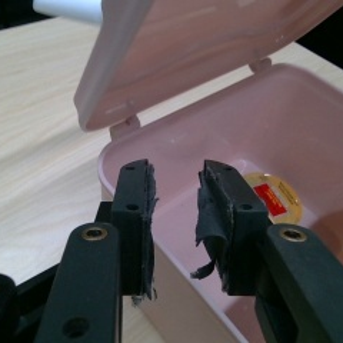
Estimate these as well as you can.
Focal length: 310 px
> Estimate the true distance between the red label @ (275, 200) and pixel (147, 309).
About 162 mm.
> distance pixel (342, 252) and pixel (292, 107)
About 149 mm.
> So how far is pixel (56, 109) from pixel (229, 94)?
About 228 mm.
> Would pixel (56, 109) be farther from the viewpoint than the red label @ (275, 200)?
Yes.
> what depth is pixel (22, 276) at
About 250 mm.
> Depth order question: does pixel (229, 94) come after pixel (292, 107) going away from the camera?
No.
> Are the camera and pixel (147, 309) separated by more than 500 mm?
No.
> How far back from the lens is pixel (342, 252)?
About 314 mm.
